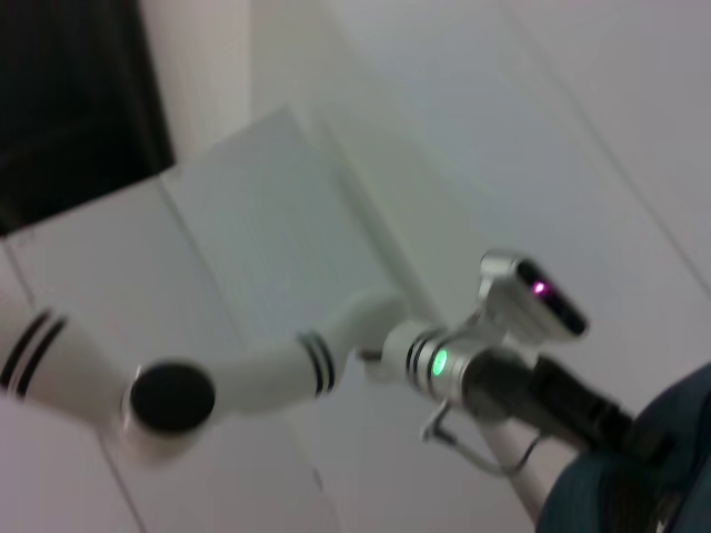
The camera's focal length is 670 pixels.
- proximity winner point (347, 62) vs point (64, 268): point (347, 62)
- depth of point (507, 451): 1.47 meters
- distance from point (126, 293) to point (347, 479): 0.66 meters
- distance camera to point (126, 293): 1.58 meters
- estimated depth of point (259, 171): 1.65 meters
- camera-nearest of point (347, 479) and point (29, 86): point (347, 479)
